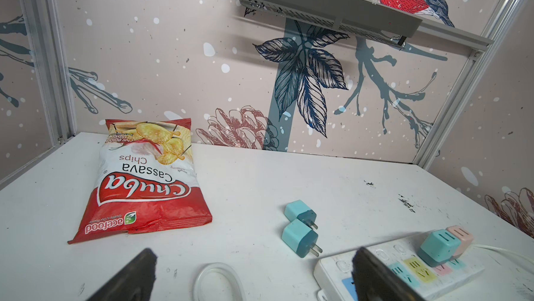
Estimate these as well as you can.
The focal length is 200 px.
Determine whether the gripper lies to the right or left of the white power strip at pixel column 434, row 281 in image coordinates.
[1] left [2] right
[1] left
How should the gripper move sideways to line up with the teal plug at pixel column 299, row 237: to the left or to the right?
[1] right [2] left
[1] right
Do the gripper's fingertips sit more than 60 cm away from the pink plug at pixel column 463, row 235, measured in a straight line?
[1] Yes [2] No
[2] No
